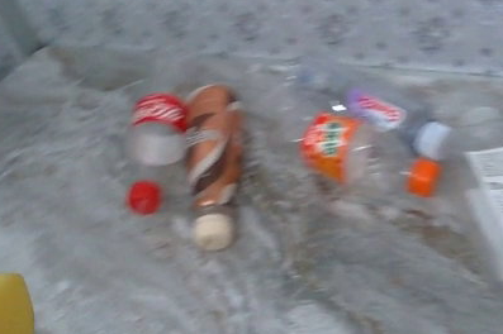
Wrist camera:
**Question:** If the camera pans steadily, which direction, left or right, keeps the loose red cap @ (x=145, y=199) in view the longest?
**Answer:** Left

**Question:** With pixel columns counted from the left edge, is the loose red cap @ (x=145, y=199)'s column minus the centre column negative or positive?
**Answer:** Negative

**Question:** Were the photo reflected across its vertical midline, where would the orange cap @ (x=423, y=176) end up, right or left?
**Answer:** Left

